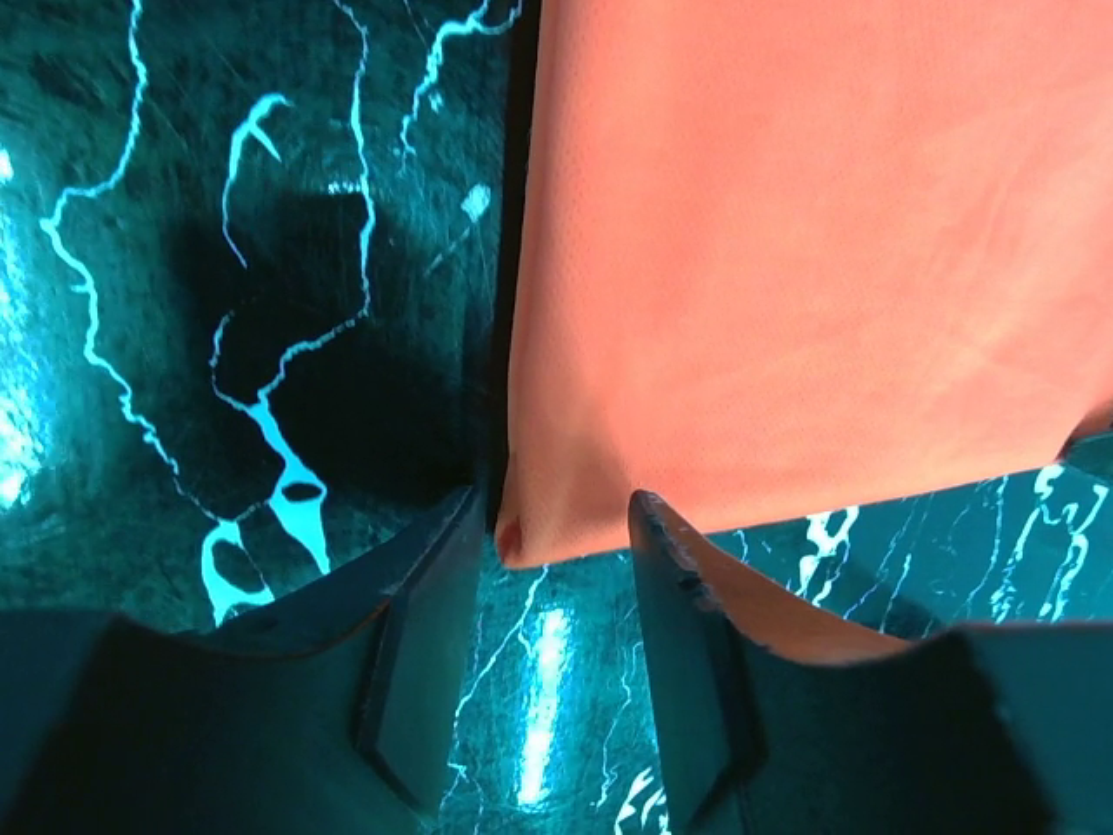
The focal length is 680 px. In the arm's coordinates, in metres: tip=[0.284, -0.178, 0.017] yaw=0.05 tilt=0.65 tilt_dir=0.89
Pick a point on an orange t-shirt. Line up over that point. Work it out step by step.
Orange t-shirt: at (818, 268)
Where the gripper would land: (539, 500)
Error right in the picture ≈ 0.073 m
Error up in the picture ≈ 0.047 m
Picture right, in the arm's axes = (cos(yaw), sin(yaw)) = (cos(0.05), sin(0.05)) = (0.999, 0.050)
Picture up, in the arm's axes = (-sin(yaw), cos(yaw)) = (-0.050, 0.999)
Move = error right × picture right + error up × picture up = 0.073 × (0.999, 0.050) + 0.047 × (-0.050, 0.999) = (0.071, 0.051) m
Goal = tip + move = (0.284, -0.178) + (0.071, 0.051) = (0.355, -0.127) m
Distance to move = √(0.071² + 0.051²) = 0.087 m
Already lined up (within 0.02 m)? 0.087 ≥ 0.02, so no
